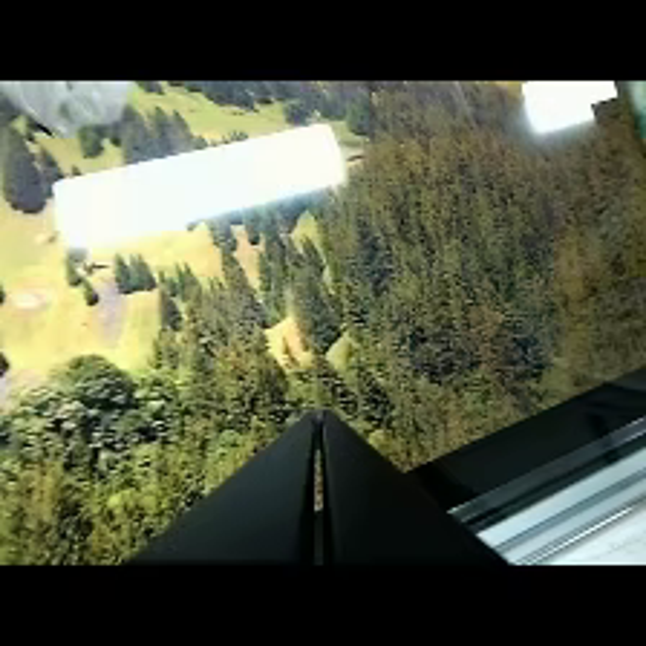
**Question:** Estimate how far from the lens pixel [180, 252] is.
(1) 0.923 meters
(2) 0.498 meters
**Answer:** (2) 0.498 meters

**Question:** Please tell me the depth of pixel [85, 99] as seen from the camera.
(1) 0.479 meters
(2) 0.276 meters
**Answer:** (1) 0.479 meters

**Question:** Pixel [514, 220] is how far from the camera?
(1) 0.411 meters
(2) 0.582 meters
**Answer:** (2) 0.582 meters

